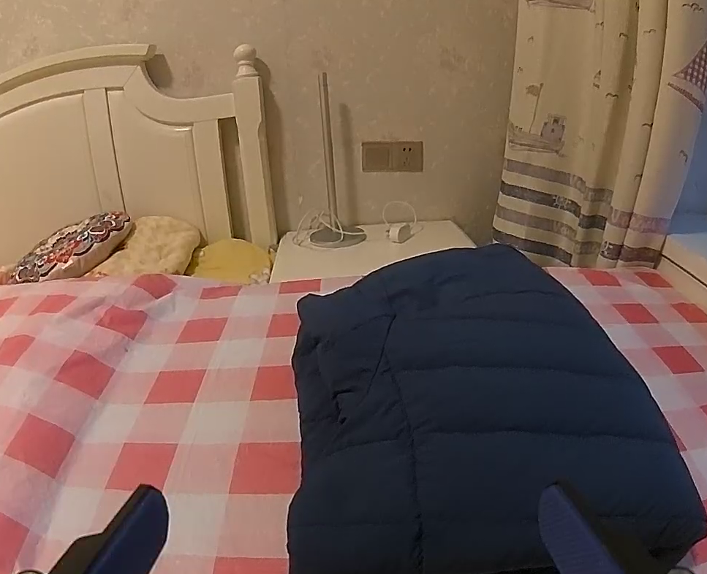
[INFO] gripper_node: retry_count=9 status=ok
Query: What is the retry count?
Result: 9 retries
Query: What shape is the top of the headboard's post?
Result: It is topped with a rounded, ball-like knob.
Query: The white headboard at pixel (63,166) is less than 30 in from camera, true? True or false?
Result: False.
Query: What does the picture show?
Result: A folded navy quilted garment lies on a bed in a bedroom, with a headboard, a nightstand and a curtain behind it.
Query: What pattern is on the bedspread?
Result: It has a red and white checked pattern.
